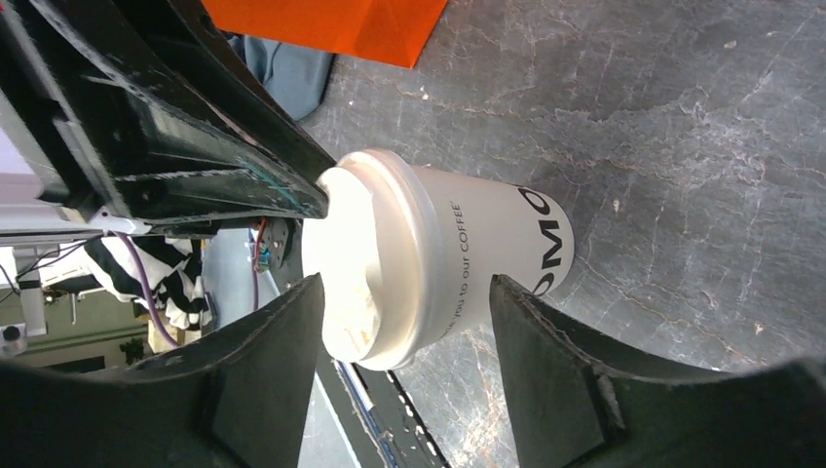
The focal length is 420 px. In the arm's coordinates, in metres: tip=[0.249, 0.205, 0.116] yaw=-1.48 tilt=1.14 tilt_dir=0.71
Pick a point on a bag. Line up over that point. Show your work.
Bag: at (374, 29)
Spot straight below the gripper: (406, 282)
Gap right in the image ~ -0.116 m
Gap up in the image ~ 0.144 m
Image right, in the arm's axes = (cos(yaw), sin(yaw)) = (cos(-1.48), sin(-1.48)) = (0.091, -0.996)
Image up, in the arm's axes = (-sin(yaw), cos(yaw)) = (0.996, 0.091)
Move = gap right * image right + gap up * image up = -0.116 * (0.091, -0.996) + 0.144 * (0.996, 0.091) = (0.133, 0.129) m
Goal = tip + move = (0.249, 0.205) + (0.133, 0.129) = (0.382, 0.334) m
Distance to move = sqrt(0.133**2 + 0.129**2) = 0.185 m
Lined up before the move (within 0.02 m)? 0.185 >= 0.02, so no
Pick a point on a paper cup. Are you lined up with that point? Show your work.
Paper cup: at (426, 229)
Spot straight below the gripper: (406, 282)
Gap right in the image ~ 0.009 m
Gap up in the image ~ 0.019 m
Image right, in the arm's axes = (cos(yaw), sin(yaw)) = (cos(-1.48), sin(-1.48)) = (0.091, -0.996)
Image up, in the arm's axes = (-sin(yaw), cos(yaw)) = (0.996, 0.091)
Move = gap right * image right + gap up * image up = 0.009 * (0.091, -0.996) + 0.019 * (0.996, 0.091) = (0.020, -0.007) m
Goal = tip + move = (0.249, 0.205) + (0.020, -0.007) = (0.269, 0.198) m
Distance to move = sqrt(0.020**2 + (-0.007)**2) = 0.021 m
Lined up (within 0.02 m)? 0.021 >= 0.02, so no
